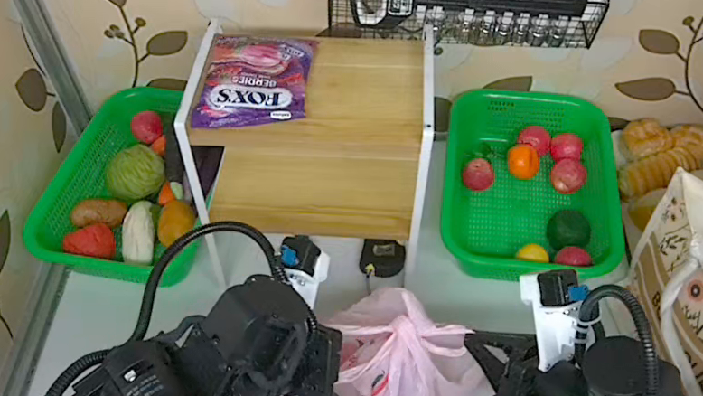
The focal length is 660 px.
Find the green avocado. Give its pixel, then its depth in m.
(564, 229), 1.028 m
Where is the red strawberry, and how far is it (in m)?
(86, 240), 0.999 m
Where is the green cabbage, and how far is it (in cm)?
(135, 171), 105.8 cm
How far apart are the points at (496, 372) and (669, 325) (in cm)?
25.2
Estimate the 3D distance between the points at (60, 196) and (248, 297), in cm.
68.3
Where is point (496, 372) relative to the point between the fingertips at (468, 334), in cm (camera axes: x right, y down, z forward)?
2.4, 3.2, -3.0
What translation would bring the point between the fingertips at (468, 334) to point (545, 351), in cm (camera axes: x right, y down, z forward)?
5.8, -0.3, -9.1
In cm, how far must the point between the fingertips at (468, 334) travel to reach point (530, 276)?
11.5
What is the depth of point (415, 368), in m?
0.684
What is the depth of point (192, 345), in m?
0.511
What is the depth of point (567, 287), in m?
0.610
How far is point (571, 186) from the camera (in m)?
1.103
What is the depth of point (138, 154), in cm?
107.6
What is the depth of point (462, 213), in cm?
111.2
